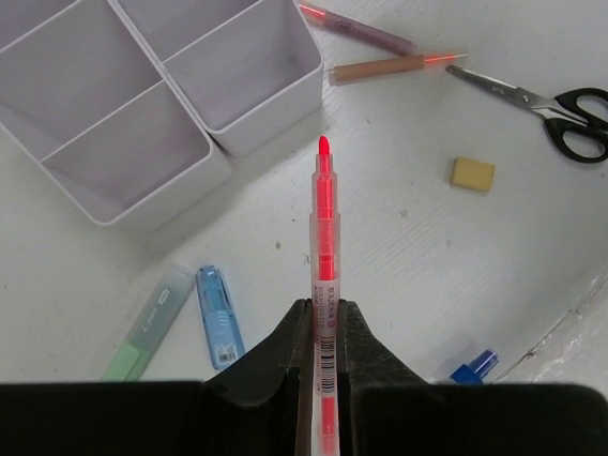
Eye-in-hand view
Using clock directions with 12 straight ahead, is the white organizer @ <115, 91> nearer 3 o'clock or 9 o'clock for someone behind the camera facing the same way? Answer: 9 o'clock
A crop window starts centred on the image; to bring it closer to the white organizer @ <115, 91>, should it slide right or left? Answer: left
If the tan eraser cube @ <474, 176> gets towed away from the middle of the image, which side goes last, left or right? Answer: left
